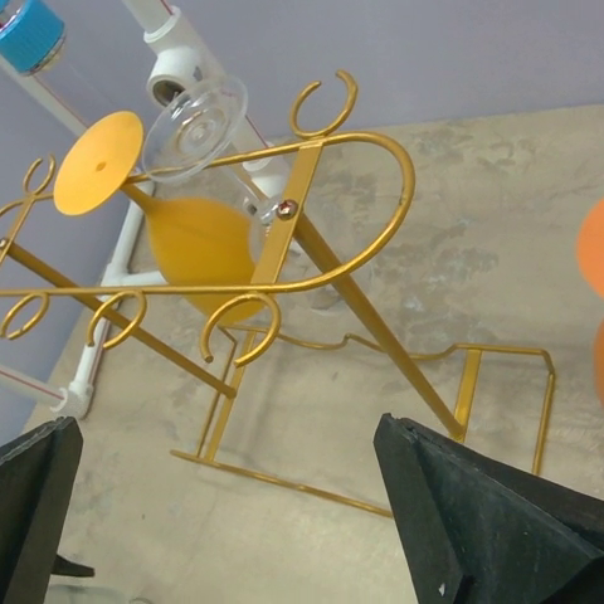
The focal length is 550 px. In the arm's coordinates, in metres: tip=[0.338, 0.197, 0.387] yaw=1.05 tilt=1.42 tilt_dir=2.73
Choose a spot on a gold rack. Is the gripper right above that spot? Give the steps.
Gold rack: pixel (291, 227)
Going straight down, the gripper lands at: (512, 565)
Error right in the picture: about 0.002 m
Error up in the picture: about 0.090 m
Picture right, in the arm's axes = (cos(yaw), sin(yaw)) = (cos(1.05), sin(1.05)) = (0.498, 0.867)
Picture up, in the arm's axes = (-sin(yaw), cos(yaw)) = (-0.867, 0.498)
Move = error right * picture right + error up * picture up = 0.002 * (0.498, 0.867) + 0.090 * (-0.867, 0.498) = (-0.077, 0.047) m
New position = tip + move = (0.338, 0.197) + (-0.077, 0.047) = (0.261, 0.244) m
Length of the move = sqrt((-0.077)^2 + 0.047^2) = 0.090 m
Lined up (within 0.02 m)? 0.090 >= 0.02, so no
